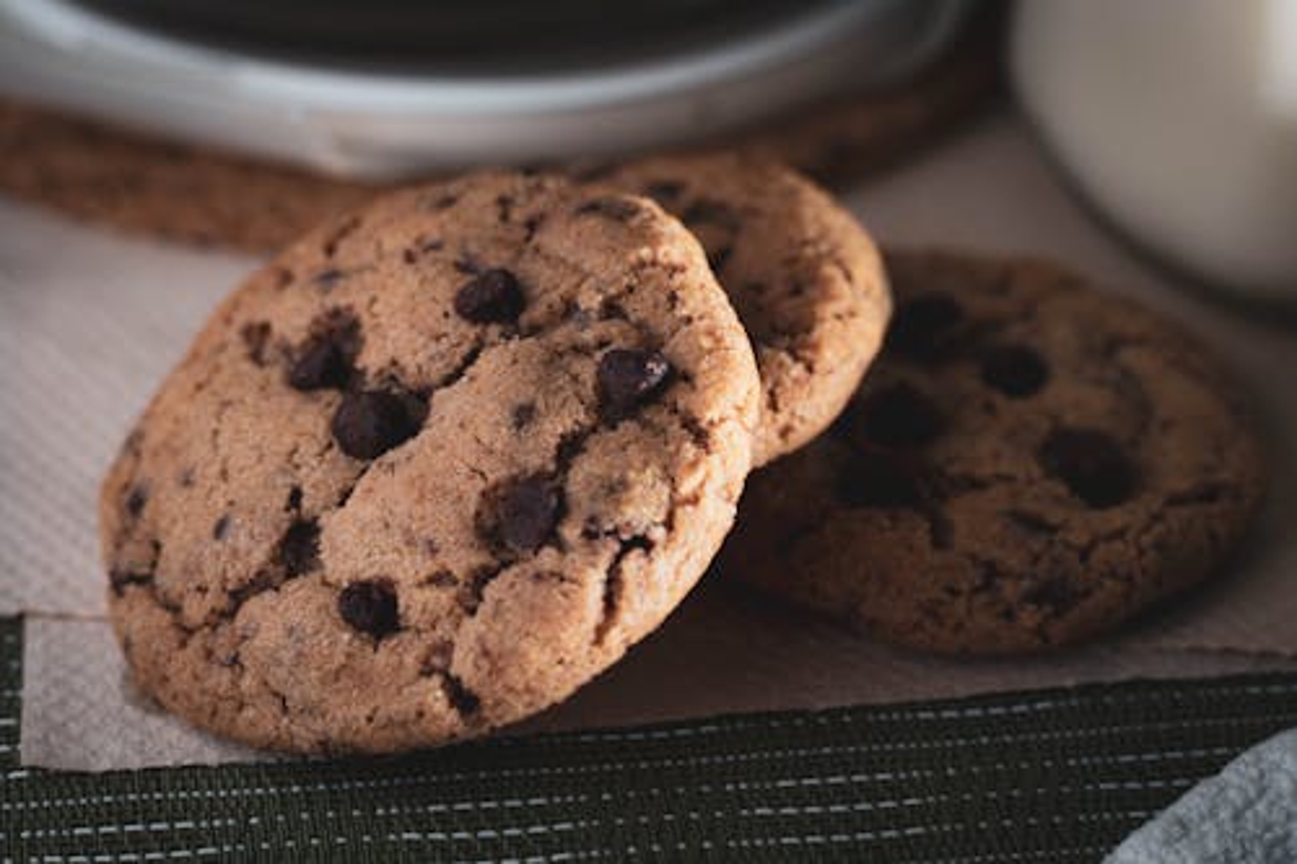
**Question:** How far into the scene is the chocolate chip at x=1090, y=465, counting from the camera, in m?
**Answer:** Roughly 0.326 metres from the viewpoint.

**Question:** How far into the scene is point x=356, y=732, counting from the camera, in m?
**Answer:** Roughly 0.297 metres from the viewpoint.

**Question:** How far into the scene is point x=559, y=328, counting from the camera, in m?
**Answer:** Roughly 0.307 metres from the viewpoint.

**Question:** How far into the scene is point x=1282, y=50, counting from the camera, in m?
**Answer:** Roughly 0.331 metres from the viewpoint.

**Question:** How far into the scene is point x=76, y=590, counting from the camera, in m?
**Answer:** Roughly 0.334 metres from the viewpoint.

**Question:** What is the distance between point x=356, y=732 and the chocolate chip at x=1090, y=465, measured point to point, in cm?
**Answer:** My estimate is 9.2 centimetres.

